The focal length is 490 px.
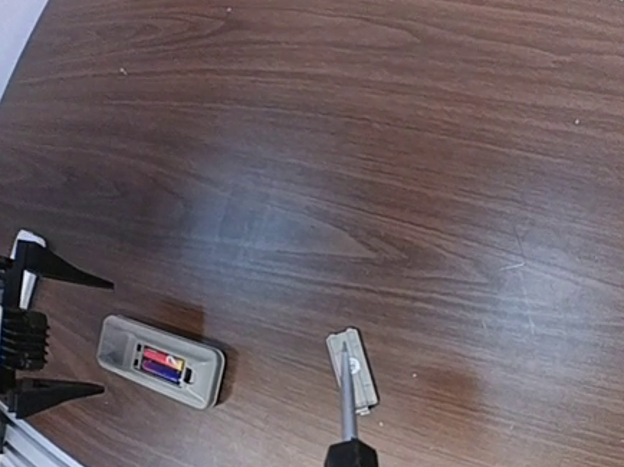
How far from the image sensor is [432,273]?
1.100 feet

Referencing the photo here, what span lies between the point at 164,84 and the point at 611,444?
0.51 meters

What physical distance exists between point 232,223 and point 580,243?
0.27 meters

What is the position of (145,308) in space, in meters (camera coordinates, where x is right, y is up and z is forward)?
(-0.151, -0.065, 0.421)

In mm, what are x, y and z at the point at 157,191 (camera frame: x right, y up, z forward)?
(-146, 41, 447)

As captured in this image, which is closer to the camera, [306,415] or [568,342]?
[568,342]

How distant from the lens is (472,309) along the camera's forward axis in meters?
0.32

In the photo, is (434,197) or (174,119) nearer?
(434,197)

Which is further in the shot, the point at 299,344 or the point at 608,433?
the point at 299,344

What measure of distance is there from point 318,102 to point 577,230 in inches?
9.06

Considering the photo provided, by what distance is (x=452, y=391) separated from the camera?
1.017ft

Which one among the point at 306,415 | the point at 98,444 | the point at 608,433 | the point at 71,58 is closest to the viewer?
the point at 608,433

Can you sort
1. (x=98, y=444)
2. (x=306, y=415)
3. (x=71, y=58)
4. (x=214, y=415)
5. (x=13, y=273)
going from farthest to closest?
(x=71, y=58)
(x=98, y=444)
(x=214, y=415)
(x=306, y=415)
(x=13, y=273)

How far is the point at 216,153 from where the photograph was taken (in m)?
0.43

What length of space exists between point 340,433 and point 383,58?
0.30 m

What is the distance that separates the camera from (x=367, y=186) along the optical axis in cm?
36.9

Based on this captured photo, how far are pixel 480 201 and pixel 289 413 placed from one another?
0.21m

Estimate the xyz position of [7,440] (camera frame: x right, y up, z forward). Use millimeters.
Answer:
(-363, -232, 462)

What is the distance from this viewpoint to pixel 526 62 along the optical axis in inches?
13.59

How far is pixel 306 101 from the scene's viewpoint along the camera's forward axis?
40.9 cm

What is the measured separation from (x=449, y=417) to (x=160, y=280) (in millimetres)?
269

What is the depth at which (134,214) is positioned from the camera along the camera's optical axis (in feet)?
1.48

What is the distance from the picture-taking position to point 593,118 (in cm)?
31.6
